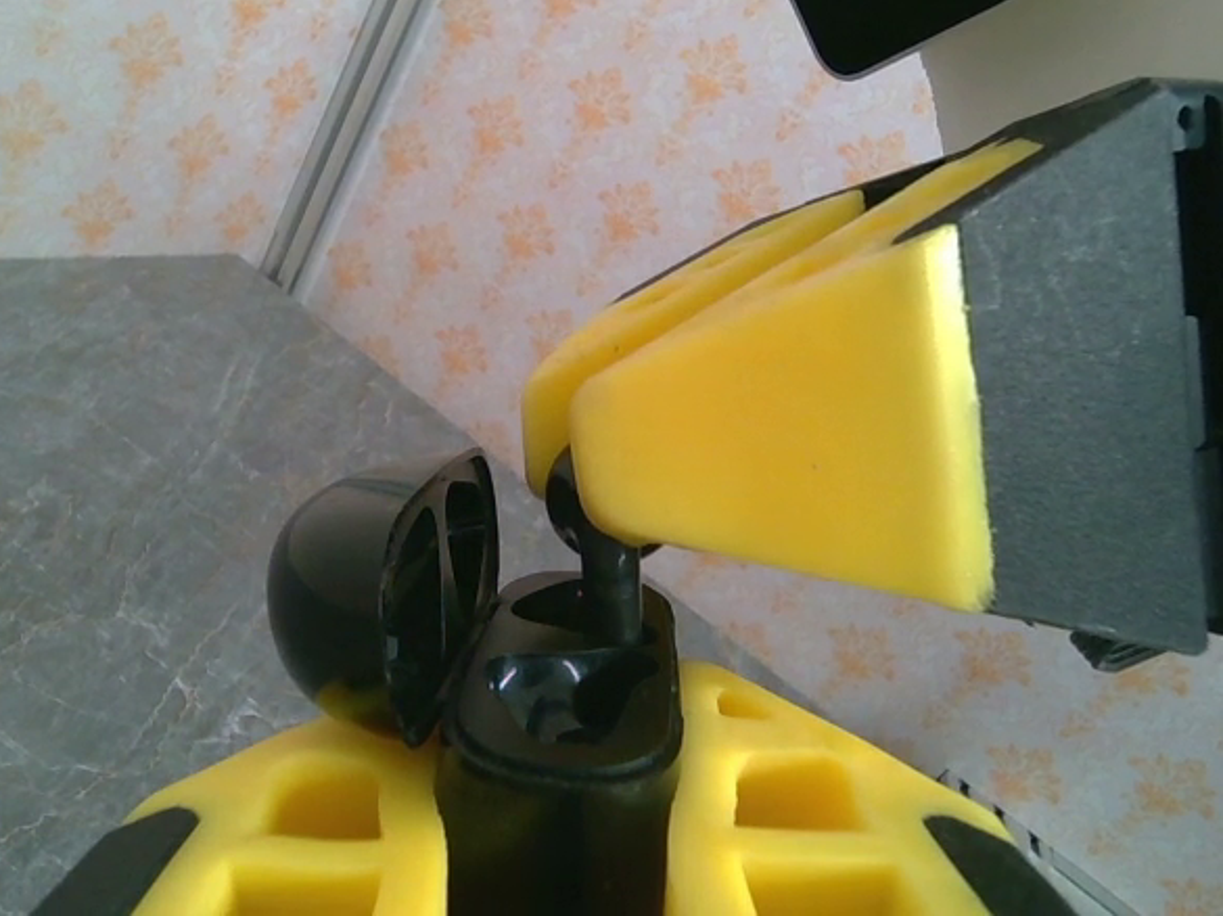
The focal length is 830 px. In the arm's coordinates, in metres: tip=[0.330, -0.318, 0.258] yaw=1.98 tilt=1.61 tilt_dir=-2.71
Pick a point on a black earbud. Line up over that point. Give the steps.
Black earbud: pixel (611, 567)
Spot straight below the gripper: (554, 720)
Gap right in the picture ~ -0.005 m, after correcting for the viewing angle (in raw pixels, the point is right of the landing spot)
Gap up in the picture ~ 0.001 m
Picture right, in the arm's axes = (cos(yaw), sin(yaw)) = (cos(1.98), sin(1.98)) = (-0.398, 0.917)
Picture up, in the arm's axes = (-sin(yaw), cos(yaw)) = (-0.917, -0.398)
Move = gap right * picture right + gap up * picture up = -0.005 * (-0.398, 0.917) + 0.001 * (-0.917, -0.398) = (0.001, -0.005) m
Goal = tip + move = (0.330, -0.318) + (0.001, -0.005) = (0.331, -0.323) m
Distance to move = sqrt(0.001**2 + (-0.005)**2) = 0.005 m
Lined up to begin with (within 0.02 m)? 0.005 < 0.02, so yes
